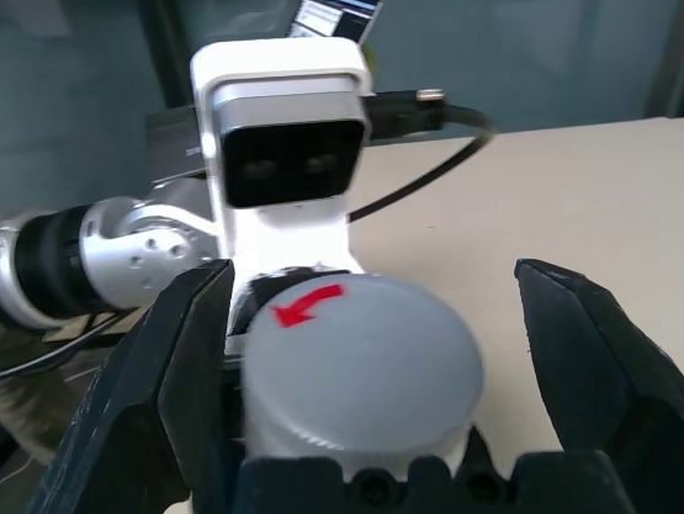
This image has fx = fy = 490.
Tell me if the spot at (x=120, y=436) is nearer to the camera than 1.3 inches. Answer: no
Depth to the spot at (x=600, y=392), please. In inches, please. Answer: 3.4 inches
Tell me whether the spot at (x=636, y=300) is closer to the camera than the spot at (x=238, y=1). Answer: yes
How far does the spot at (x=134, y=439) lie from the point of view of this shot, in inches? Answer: 2.9 inches
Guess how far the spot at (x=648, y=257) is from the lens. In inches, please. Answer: 16.8 inches
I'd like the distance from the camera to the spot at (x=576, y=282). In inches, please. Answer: 4.1 inches
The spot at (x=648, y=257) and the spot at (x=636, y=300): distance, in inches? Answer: 2.5 inches
